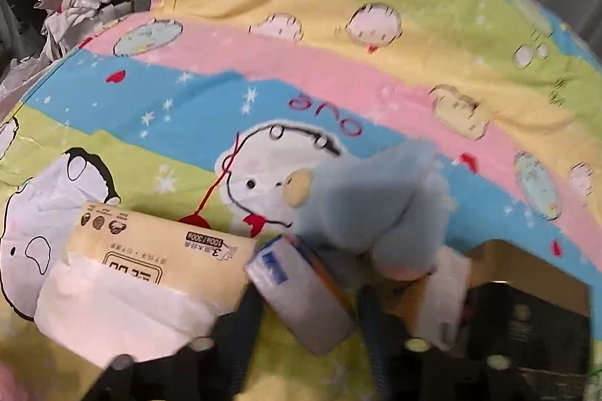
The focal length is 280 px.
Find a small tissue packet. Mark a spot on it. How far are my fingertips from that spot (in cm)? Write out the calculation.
Where the fingertips would meet: at (316, 298), depth ≈ 12.9 cm
Small tissue packet: at (304, 297), depth ≈ 11.1 cm
Ahead = object depth - fingertip depth = 11.1 - 12.9 = -1.8 cm
Right of the fingertips ≈ -0.5 cm
Down from the fingertips ≈ -0.6 cm
Straight-line distance = √(ahead² + right² + down²) = √((-1.8)² + (-0.5)² + (-0.6)²) = 2.0 cm
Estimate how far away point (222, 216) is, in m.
0.191
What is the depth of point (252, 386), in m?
0.145
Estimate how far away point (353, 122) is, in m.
0.249
